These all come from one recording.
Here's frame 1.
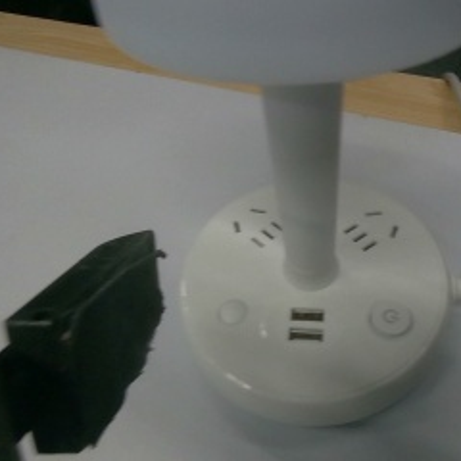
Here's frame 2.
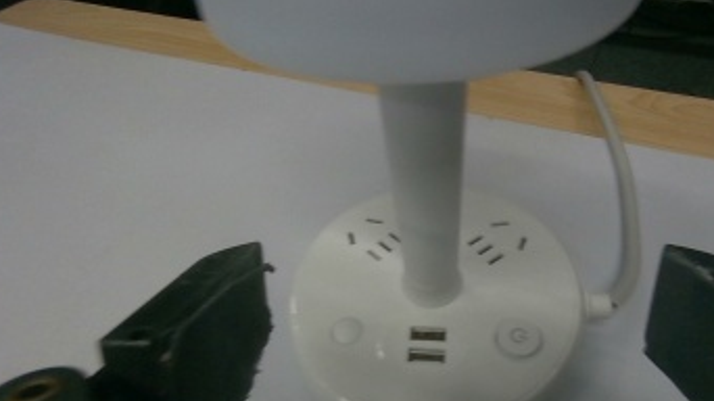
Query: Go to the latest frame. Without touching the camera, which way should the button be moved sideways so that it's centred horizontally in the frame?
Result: left
